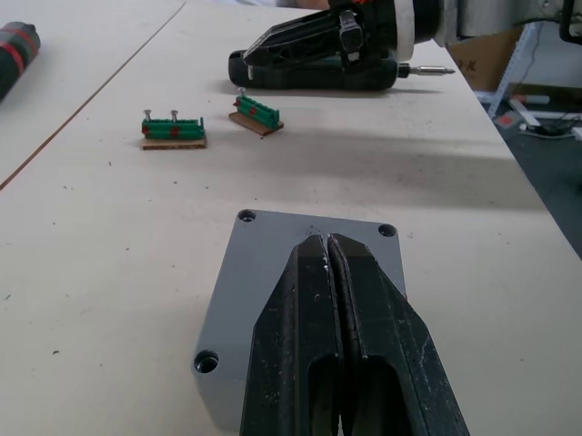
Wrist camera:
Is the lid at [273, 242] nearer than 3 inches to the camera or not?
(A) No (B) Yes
(A) No

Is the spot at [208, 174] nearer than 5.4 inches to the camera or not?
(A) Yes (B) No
(B) No

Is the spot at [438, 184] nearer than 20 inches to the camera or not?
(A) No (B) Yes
(B) Yes

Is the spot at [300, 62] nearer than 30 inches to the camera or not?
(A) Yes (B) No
(A) Yes

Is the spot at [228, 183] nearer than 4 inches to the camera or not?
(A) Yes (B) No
(B) No

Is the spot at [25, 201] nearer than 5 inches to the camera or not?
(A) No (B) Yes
(A) No

